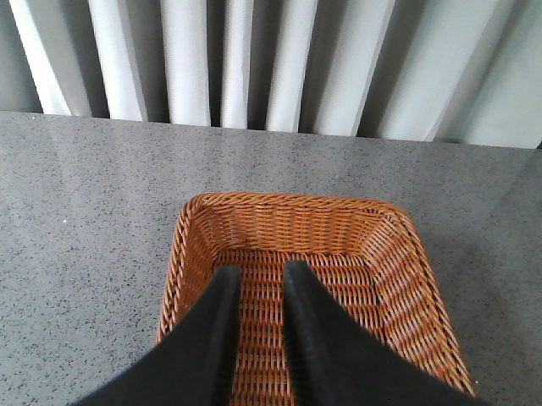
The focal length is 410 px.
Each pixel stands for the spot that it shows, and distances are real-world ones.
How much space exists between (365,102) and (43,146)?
466mm

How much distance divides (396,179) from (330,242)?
0.18 m

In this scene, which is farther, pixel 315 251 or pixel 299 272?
pixel 315 251

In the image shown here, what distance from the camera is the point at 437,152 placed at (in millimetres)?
650

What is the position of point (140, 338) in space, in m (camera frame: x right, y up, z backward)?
(-0.123, -0.144, -0.390)

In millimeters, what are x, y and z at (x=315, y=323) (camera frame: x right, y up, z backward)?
(8, -26, -78)

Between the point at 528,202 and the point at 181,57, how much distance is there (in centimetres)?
52.2

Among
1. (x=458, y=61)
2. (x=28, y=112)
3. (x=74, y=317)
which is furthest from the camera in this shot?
(x=28, y=112)

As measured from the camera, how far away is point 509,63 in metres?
0.59

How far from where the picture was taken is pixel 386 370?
0.06 meters

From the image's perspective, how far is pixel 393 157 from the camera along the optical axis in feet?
2.06

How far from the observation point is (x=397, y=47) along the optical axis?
581mm

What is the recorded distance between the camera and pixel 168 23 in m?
0.54

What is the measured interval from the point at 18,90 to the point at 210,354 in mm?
667

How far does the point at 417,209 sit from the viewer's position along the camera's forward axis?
0.56m

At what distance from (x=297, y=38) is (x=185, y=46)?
148 millimetres

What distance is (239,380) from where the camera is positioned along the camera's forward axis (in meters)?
0.36

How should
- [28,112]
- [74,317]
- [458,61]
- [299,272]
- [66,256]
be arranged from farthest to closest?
[28,112]
[458,61]
[66,256]
[74,317]
[299,272]

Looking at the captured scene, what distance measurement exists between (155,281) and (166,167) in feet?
0.59

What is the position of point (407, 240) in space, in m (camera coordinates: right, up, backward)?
(0.139, -0.057, -0.424)

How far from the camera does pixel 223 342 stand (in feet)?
0.25

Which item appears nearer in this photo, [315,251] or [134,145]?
[315,251]

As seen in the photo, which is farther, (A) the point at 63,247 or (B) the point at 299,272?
(A) the point at 63,247
